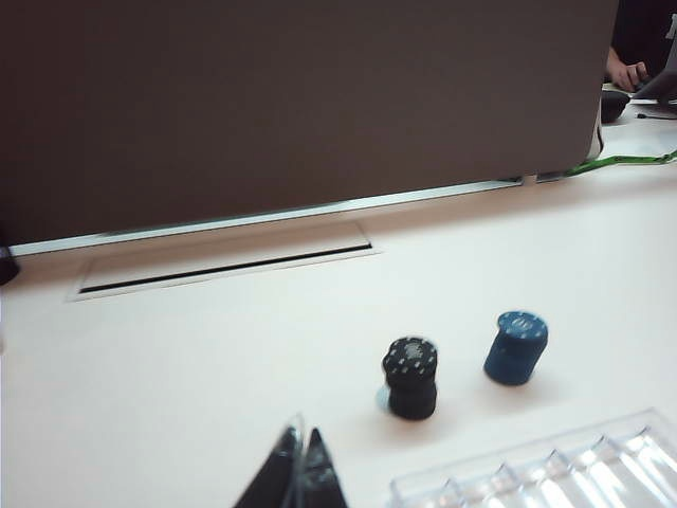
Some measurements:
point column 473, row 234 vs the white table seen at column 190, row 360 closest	the white table seen at column 190, row 360
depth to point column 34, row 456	14.6in
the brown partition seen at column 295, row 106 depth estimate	25.6in
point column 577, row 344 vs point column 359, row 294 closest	point column 577, row 344
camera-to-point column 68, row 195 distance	25.1in
